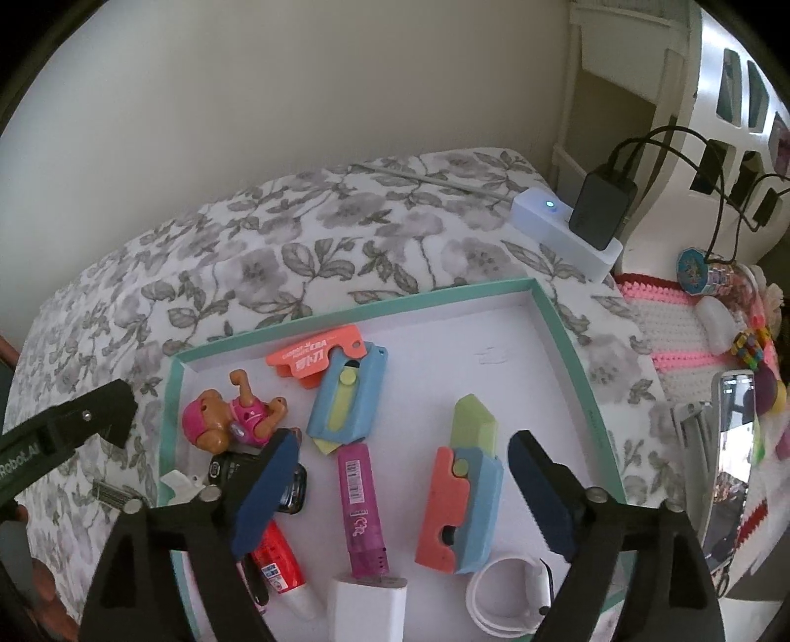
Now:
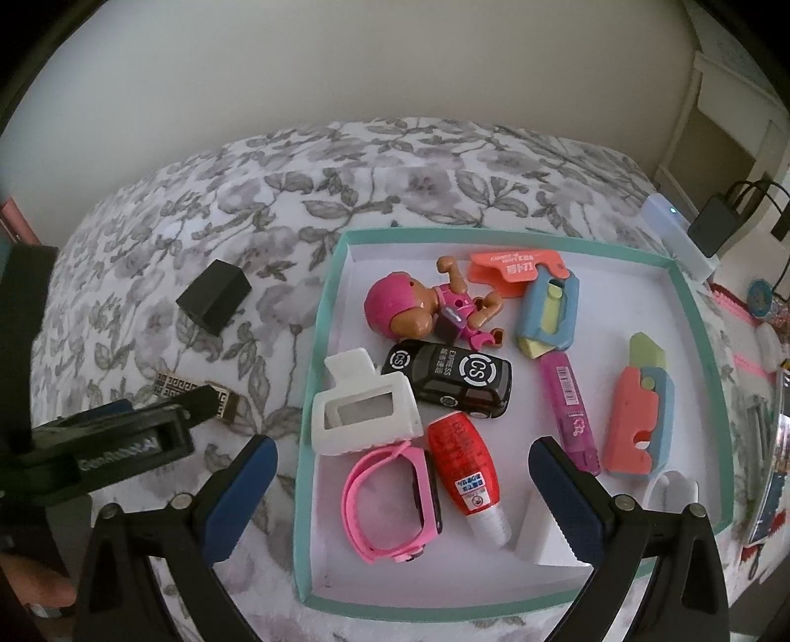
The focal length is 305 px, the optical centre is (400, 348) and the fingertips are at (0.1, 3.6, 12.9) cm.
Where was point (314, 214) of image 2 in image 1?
[174, 324]
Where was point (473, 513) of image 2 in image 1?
[279, 592]
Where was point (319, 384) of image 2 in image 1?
[169, 494]
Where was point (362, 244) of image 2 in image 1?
[193, 360]
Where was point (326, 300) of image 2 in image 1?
[166, 421]
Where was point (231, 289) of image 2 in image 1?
[122, 407]
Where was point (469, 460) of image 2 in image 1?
[264, 554]
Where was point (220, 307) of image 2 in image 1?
[119, 424]
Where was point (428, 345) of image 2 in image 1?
[233, 455]
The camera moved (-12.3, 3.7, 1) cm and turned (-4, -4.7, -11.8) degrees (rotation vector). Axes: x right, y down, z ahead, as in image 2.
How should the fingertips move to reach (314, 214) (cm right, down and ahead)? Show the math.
Same point in image 1: (174, 324)
Lens distortion: too large to triangulate
Depth by eye ~ 25.8 cm
Right of the camera ~ -8.0 cm
Down from the camera ~ -12.6 cm
From the fingertips = (right, down, depth) - fingertips = (-8.0, -12.6, 25.8) - (0.1, 3.6, 12.9) = (-8.1, -16.2, 12.9) cm
Between the fingers? no
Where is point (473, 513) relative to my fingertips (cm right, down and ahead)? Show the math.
Same point in image 1: (279, 592)
Lens distortion: too large to triangulate
Depth by eye ~ 13.0 cm
Right of the camera ~ 3.6 cm
Down from the camera ~ 8.1 cm
From the fingertips = (right, down, depth) - fingertips = (3.6, 8.1, 13.0) - (0.1, 3.6, 12.9) = (3.5, 4.5, 0.1) cm
Between the fingers? no
